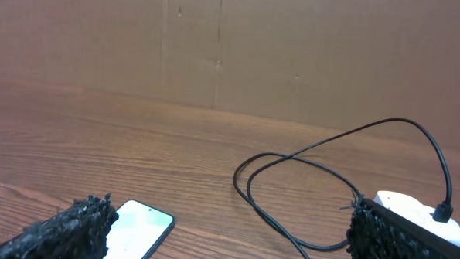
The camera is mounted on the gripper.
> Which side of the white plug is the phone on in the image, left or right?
left
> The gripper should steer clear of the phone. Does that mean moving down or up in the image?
up
